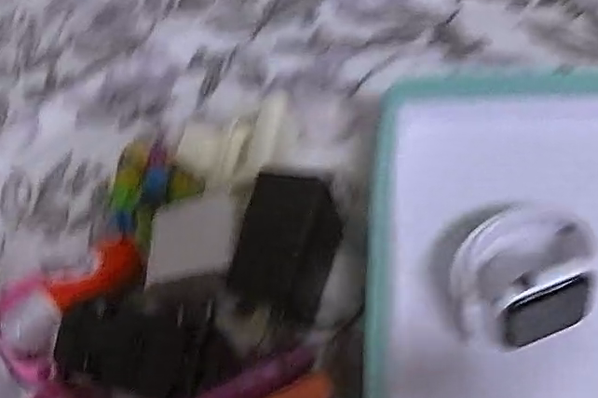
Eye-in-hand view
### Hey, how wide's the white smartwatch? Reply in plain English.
The true width of the white smartwatch is 0.05 meters.

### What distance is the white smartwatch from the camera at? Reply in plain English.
As far as I can tell, the white smartwatch is 0.23 meters from the camera.

